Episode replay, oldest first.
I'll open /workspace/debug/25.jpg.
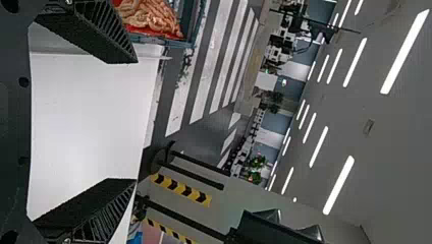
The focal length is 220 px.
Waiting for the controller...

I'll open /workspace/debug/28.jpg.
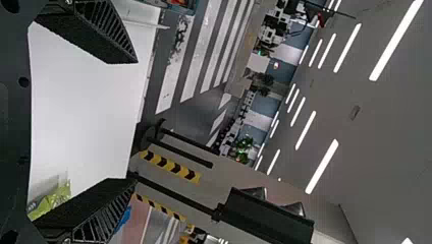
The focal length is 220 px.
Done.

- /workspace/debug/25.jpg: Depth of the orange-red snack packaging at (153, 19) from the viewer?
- 0.37 metres.
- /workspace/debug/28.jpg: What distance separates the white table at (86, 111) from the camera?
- 0.51 metres.
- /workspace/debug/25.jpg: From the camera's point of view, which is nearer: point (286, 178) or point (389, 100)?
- Point (389, 100).
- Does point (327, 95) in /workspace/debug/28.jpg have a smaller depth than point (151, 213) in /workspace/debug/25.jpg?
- Nope.
